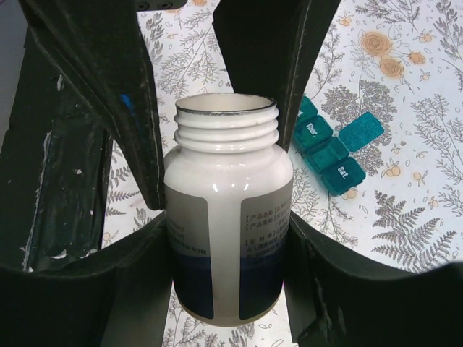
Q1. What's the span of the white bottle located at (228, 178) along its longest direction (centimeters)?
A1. 9.1 centimetres

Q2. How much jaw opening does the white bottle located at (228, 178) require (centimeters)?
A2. 4.5 centimetres

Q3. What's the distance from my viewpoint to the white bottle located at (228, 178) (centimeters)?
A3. 8.9 centimetres

